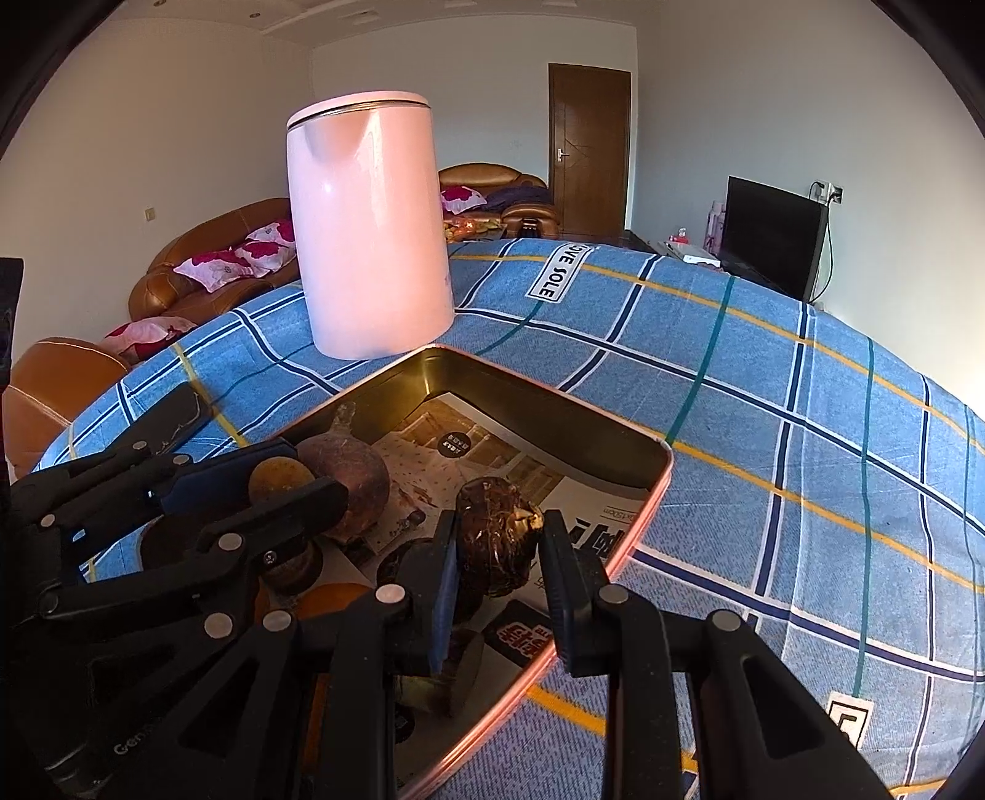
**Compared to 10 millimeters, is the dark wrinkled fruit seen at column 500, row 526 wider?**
Yes.

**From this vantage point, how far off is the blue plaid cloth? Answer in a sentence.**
The photo places the blue plaid cloth at a depth of 177 millimeters.

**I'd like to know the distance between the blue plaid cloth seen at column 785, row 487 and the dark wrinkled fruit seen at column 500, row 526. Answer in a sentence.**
The distance of the blue plaid cloth seen at column 785, row 487 from the dark wrinkled fruit seen at column 500, row 526 is about 188 millimeters.

